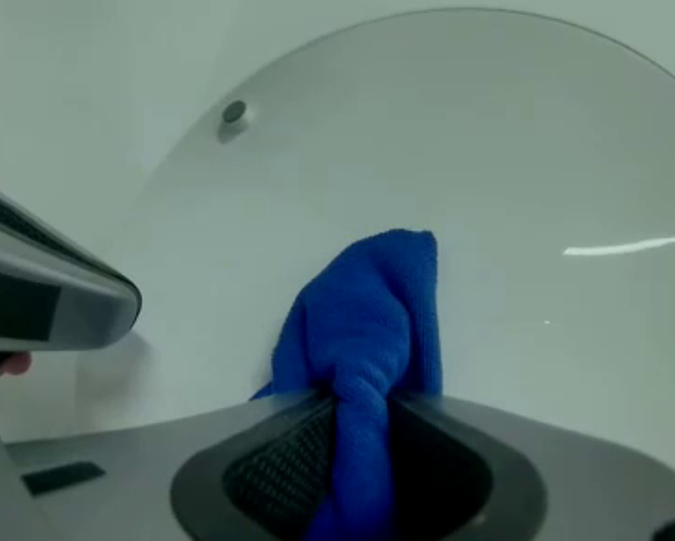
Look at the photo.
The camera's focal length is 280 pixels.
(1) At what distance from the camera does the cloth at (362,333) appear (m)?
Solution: approx. 0.108 m
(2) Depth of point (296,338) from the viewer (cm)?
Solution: approx. 12.0 cm
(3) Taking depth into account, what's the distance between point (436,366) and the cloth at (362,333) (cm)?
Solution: approx. 3.4 cm
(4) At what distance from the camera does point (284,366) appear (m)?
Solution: approx. 0.119 m
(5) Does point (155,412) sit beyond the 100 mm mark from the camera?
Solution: yes
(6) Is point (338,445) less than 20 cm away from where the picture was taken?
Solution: yes
